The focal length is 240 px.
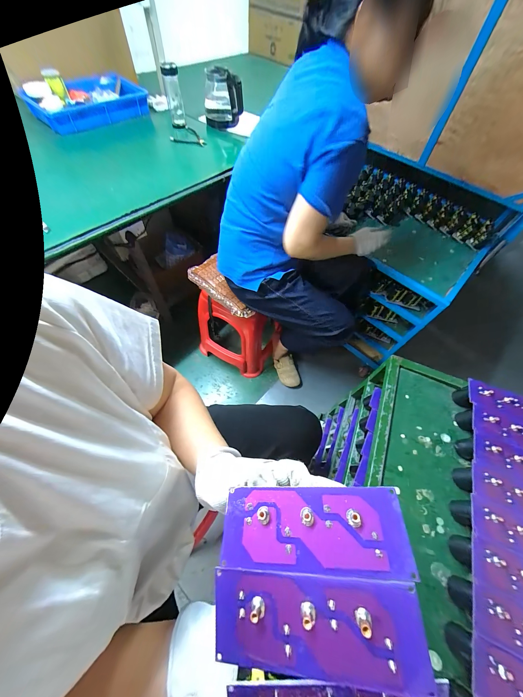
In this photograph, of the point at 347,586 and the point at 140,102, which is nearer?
the point at 347,586

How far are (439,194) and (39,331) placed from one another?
1468mm

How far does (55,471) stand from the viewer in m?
0.18

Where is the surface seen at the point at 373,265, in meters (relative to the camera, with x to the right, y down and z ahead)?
(0.415, -0.307, 0.878)

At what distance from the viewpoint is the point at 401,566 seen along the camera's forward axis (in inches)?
6.33

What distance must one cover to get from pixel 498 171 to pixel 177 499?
1.44 m

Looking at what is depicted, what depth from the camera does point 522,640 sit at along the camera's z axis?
29.3 centimetres

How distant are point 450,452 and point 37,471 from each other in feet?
1.97

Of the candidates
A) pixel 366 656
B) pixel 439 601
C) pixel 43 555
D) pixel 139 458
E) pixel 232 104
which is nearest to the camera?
pixel 366 656

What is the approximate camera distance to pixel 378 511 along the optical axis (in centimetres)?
18.1

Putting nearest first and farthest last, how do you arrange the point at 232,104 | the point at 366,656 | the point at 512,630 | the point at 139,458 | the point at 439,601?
the point at 366,656 < the point at 139,458 < the point at 512,630 < the point at 439,601 < the point at 232,104

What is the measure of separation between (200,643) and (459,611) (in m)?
0.37

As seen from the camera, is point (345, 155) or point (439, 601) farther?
point (345, 155)

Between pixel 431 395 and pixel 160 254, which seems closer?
pixel 431 395

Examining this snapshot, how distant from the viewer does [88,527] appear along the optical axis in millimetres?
193

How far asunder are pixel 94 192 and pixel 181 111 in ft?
2.07

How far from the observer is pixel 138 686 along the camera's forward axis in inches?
9.15

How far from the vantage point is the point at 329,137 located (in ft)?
1.71

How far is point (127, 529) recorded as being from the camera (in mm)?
208

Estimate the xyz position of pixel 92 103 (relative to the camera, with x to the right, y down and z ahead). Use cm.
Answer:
(-76.7, -111.3, 107.8)

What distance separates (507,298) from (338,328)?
64.94 inches

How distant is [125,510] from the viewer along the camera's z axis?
0.21 meters

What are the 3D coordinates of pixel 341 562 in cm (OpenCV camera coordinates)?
(5.6, 15.2, 16.8)
